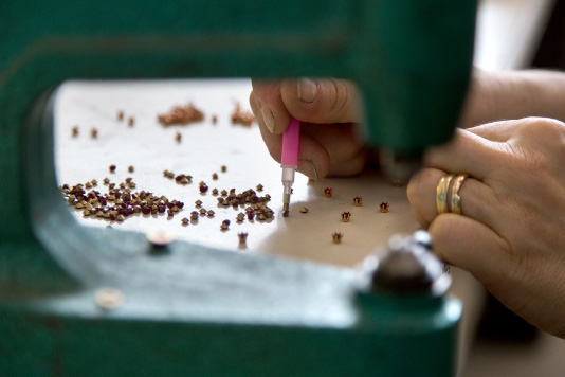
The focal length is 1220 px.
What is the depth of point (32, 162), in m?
0.522
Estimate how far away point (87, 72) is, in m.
0.494
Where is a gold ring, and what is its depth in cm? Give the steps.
Position in the image: (442, 193)
Edge pixels: (439, 213), (447, 174)
Size in pixels = sqrt((447 - 439)^2 + (213 - 174)^2) = 40 px
Physical size: about 1.9 cm
Depth = focal length * physical size / size in pixels = 1220 * 1.9 / 40 = 58.0 cm
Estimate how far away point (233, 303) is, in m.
0.488
